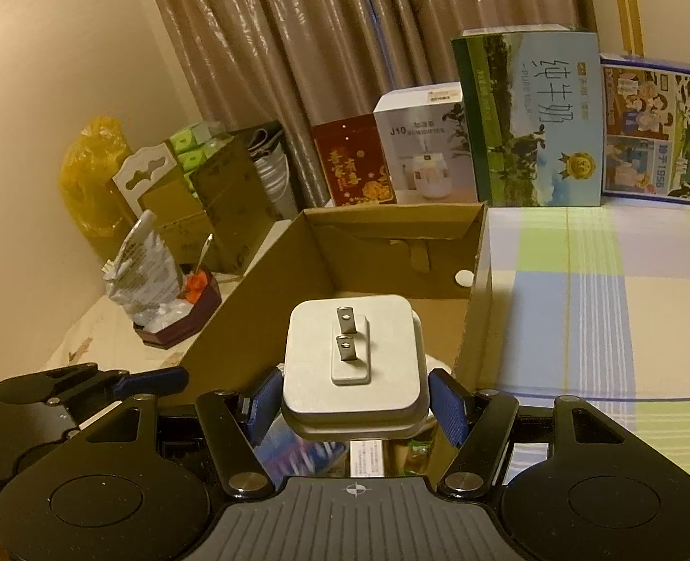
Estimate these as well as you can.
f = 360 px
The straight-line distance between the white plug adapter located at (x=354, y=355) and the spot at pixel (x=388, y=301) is 29 mm.
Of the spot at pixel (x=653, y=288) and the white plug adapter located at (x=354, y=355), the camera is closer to the white plug adapter located at (x=354, y=355).
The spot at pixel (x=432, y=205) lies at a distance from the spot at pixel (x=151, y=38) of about 1985 mm.
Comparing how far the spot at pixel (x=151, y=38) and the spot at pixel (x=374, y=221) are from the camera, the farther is the spot at pixel (x=151, y=38).
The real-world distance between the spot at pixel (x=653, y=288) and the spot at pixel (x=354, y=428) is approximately 427 mm.
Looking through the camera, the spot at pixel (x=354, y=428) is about 121 mm away.
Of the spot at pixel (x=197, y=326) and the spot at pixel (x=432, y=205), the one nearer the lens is the spot at pixel (x=432, y=205).
